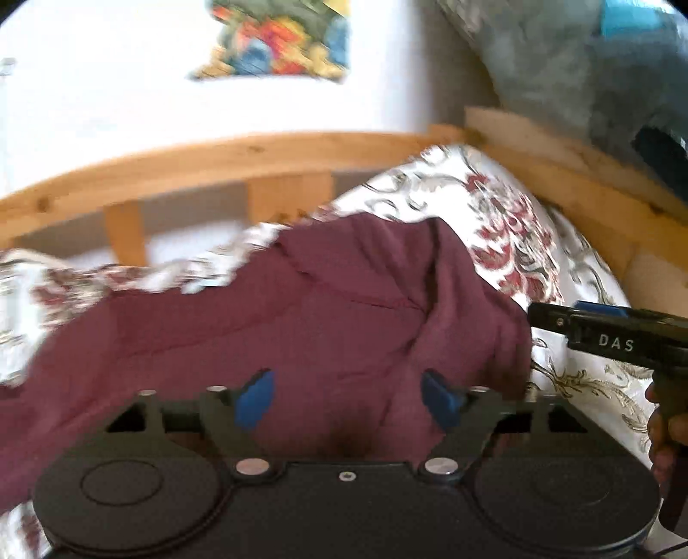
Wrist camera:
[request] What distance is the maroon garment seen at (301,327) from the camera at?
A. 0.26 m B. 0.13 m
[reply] A. 0.26 m
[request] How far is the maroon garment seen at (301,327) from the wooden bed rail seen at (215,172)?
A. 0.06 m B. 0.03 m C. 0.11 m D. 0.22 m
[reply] D. 0.22 m
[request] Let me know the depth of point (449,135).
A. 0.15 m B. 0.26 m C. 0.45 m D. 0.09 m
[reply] C. 0.45 m
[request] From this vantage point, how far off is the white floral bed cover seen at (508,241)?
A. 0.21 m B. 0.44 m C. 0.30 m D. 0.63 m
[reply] C. 0.30 m
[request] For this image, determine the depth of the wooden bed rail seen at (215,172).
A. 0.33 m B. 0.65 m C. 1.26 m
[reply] A. 0.33 m
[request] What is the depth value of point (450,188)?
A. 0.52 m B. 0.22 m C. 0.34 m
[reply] C. 0.34 m
